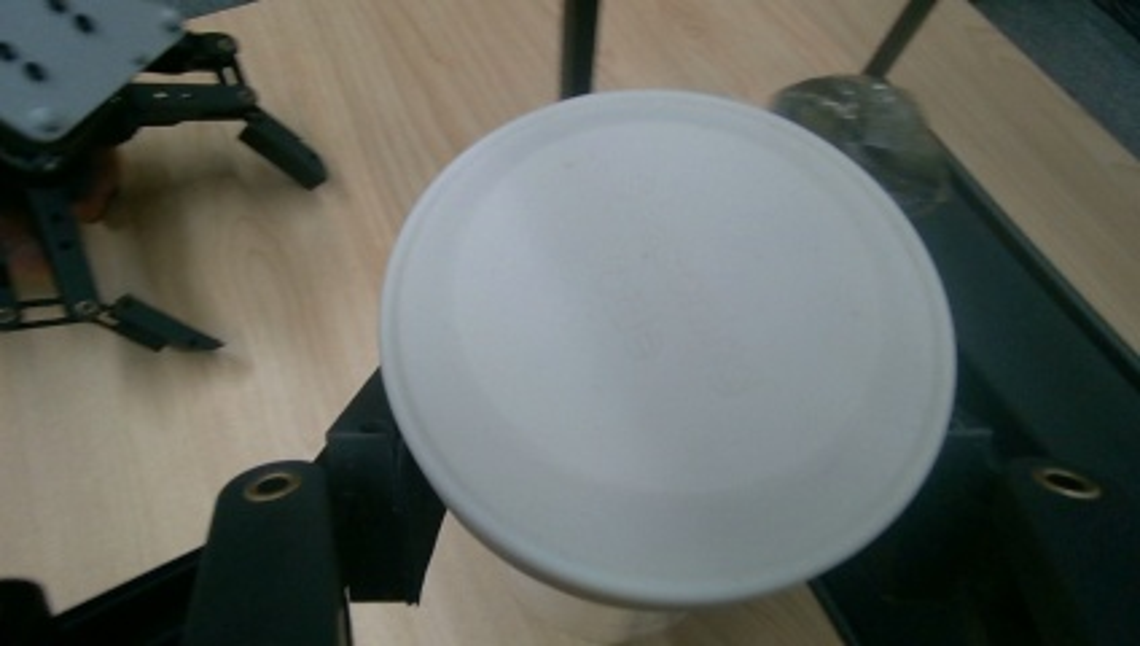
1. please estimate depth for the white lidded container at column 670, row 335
It's about 75 mm away.
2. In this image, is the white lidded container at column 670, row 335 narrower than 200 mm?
yep
